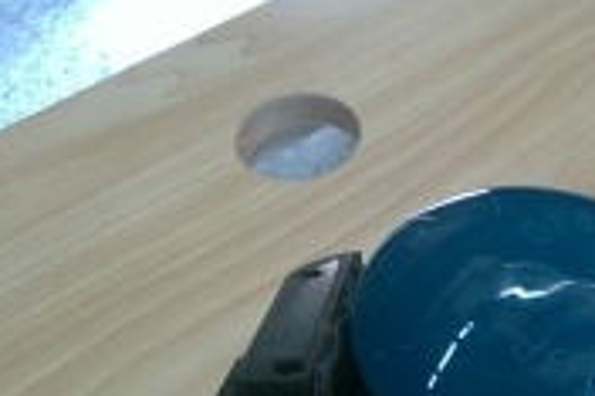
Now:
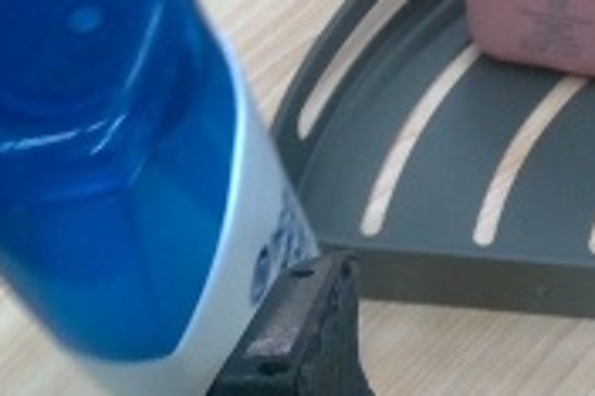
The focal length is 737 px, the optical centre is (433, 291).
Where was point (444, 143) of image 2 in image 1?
out of view
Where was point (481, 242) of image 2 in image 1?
out of view
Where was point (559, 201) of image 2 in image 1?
out of view
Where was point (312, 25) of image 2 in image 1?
out of view
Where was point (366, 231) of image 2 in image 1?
out of view
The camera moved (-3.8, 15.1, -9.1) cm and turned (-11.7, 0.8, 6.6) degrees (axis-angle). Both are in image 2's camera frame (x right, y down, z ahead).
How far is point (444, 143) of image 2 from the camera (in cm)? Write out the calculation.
In image 1: out of view, so can't triangulate
Depth ≈ 27.7 cm
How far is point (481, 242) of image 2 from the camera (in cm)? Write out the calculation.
In image 1: out of view, so can't triangulate
Depth ≈ 26.0 cm
